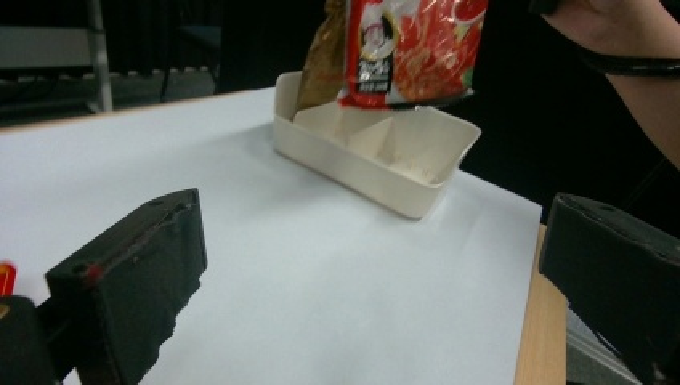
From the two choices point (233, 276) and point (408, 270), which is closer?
point (233, 276)

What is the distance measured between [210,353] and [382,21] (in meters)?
0.27

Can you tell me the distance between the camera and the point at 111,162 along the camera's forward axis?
34.8 cm

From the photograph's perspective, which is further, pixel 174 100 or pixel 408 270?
pixel 174 100

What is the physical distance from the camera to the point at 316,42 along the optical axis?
15.37 inches

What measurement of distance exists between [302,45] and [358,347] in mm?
1322

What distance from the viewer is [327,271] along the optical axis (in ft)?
0.97

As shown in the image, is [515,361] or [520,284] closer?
[515,361]

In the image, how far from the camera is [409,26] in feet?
0.92

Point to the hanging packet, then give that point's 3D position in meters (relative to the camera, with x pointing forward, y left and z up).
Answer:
(409,48), at (0.286, -0.057, 0.119)

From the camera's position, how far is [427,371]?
23.9 centimetres

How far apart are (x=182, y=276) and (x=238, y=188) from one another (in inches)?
11.69

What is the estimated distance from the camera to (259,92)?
2.047 feet

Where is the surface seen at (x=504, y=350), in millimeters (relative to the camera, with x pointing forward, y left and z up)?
(271, -129, -123)

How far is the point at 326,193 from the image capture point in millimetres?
397

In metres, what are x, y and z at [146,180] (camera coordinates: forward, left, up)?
(0.338, 0.189, 0.012)

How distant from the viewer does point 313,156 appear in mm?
414

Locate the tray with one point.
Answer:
(377,151)

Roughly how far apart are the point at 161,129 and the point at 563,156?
75.9 cm
